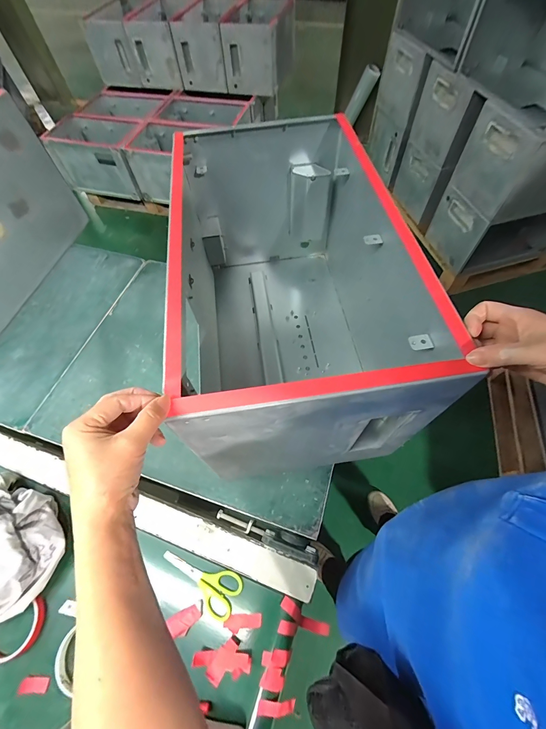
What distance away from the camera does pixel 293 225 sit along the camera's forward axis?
0.717 meters

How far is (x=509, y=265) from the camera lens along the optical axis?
1568 mm

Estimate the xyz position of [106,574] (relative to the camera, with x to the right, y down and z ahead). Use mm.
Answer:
(-106, 133, 195)

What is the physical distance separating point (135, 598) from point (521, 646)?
0.229 m

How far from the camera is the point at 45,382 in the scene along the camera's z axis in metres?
0.665

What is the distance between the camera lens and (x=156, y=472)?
1.842ft

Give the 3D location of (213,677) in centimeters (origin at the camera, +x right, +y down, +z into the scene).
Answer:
(-8.0, 42.1, 41.3)

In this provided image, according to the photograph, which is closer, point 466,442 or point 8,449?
point 8,449

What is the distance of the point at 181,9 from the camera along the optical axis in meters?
1.903

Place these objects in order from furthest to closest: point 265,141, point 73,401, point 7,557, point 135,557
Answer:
point 73,401 → point 265,141 → point 7,557 → point 135,557

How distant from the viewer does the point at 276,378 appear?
2.045 feet

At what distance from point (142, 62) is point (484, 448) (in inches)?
115.49

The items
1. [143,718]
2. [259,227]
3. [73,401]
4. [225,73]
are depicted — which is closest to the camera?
[143,718]

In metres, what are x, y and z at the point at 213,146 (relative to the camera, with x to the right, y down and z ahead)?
(-0.109, -0.398, 0.562)

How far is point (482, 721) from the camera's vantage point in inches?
6.92

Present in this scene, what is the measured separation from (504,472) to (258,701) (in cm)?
117.4

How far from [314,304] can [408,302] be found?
0.327m

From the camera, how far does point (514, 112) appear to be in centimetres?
109.9

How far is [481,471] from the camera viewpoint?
3.889 feet

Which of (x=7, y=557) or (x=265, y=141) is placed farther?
(x=265, y=141)

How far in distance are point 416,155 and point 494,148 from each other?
0.477 meters

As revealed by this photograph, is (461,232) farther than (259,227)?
Yes

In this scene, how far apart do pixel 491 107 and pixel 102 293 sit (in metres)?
1.523
